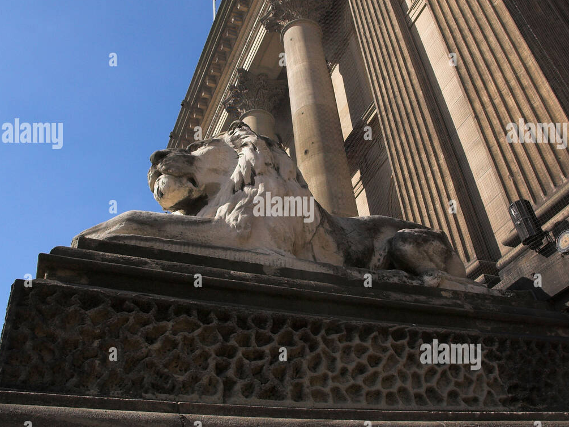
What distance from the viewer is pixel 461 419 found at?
2.59 m

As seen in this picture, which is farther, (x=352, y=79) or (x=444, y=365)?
(x=352, y=79)

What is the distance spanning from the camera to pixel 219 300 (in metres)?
3.08

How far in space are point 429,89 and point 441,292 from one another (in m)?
5.97

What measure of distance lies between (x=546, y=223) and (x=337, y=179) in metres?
6.31

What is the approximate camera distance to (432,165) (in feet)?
27.8

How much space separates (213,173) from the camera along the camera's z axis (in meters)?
4.53

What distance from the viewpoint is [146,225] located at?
12.0ft

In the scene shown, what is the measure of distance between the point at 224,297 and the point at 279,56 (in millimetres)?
15277

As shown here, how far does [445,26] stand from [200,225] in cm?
611

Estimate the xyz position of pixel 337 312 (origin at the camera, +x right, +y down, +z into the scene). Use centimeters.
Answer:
(32, 60, 335)

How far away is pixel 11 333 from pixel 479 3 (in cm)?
741

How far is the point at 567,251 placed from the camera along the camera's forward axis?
4.89 m

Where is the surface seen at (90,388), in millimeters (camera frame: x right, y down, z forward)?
(-848, 765, 2414)

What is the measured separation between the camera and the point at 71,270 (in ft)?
9.29

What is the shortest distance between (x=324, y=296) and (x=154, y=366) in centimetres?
116

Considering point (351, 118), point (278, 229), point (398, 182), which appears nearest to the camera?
point (278, 229)

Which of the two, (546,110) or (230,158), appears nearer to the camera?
(230,158)

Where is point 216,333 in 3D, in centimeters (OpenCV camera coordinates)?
(-35, 62, 287)

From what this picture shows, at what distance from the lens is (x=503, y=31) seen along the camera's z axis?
23.6 feet

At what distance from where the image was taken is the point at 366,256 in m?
4.66

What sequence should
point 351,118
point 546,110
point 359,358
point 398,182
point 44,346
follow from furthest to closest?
point 351,118, point 398,182, point 546,110, point 359,358, point 44,346

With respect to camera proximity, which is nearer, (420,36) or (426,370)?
(426,370)
